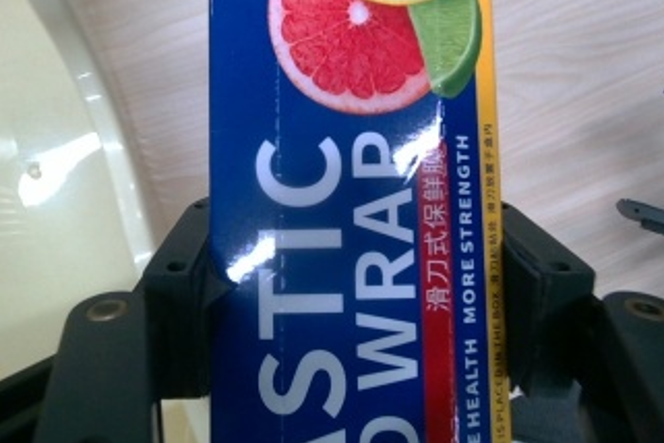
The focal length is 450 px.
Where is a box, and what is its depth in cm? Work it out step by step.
Position in the image: (360, 352)
Edge pixels: (212, 199), (500, 197)
Size in the image = sqrt((500 - 212)^2 + (199 - 197)^2) = 288 px
Physical size: about 5.2 cm
Distance from the camera = focal length * physical size / size in the image = 450 * 5.2 / 288 = 8.1 cm
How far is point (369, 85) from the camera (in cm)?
8.2
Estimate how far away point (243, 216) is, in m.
0.080
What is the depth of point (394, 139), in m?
0.081
